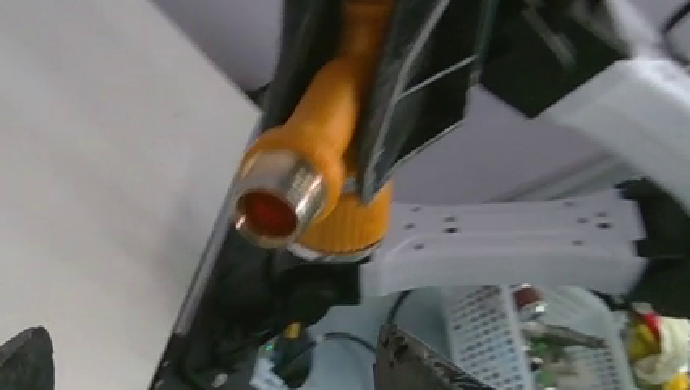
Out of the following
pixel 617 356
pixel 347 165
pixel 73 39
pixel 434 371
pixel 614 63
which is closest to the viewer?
pixel 434 371

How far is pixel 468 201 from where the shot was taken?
3.036 ft

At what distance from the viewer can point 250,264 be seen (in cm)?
59.3

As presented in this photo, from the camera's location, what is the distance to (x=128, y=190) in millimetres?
582

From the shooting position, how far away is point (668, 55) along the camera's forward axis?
0.413 m

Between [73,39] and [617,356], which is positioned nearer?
[73,39]

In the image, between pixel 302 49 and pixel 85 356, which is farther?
pixel 85 356

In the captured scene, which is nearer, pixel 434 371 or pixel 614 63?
pixel 434 371

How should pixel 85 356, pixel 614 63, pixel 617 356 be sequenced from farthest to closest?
pixel 617 356 > pixel 85 356 > pixel 614 63

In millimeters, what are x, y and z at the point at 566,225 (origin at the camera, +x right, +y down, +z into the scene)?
(155, 24, 532)

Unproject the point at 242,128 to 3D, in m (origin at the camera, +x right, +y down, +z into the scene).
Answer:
(-0.112, -0.071, 0.751)

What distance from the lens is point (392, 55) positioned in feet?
0.726

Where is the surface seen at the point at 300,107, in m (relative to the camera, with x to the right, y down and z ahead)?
(-0.014, -0.025, 0.208)

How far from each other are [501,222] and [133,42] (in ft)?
1.256

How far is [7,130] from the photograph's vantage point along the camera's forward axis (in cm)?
50.5

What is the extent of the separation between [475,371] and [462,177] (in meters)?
0.237

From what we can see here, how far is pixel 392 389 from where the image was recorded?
132mm

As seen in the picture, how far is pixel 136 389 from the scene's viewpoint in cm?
50.1

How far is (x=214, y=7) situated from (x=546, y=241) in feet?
1.516

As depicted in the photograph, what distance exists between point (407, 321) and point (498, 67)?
1.751ft

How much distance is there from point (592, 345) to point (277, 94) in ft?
2.988

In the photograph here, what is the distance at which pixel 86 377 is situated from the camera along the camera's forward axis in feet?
1.538

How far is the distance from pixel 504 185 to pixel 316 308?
1.418 feet
